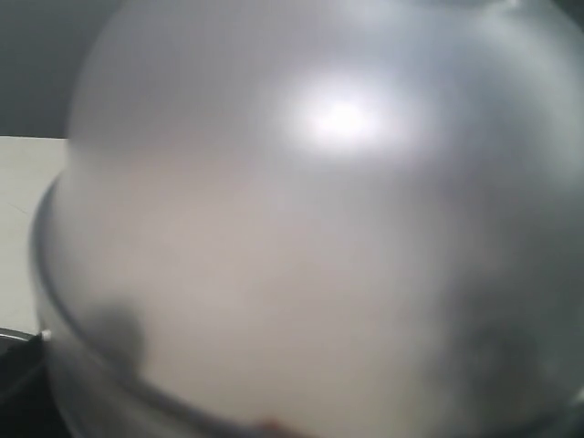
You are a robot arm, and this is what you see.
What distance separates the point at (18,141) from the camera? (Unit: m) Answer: I'd estimate 0.62 m.
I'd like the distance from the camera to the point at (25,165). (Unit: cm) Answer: 59 cm.
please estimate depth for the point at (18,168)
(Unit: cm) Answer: It's 58 cm away.
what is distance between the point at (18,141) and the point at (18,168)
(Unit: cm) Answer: approx 6 cm
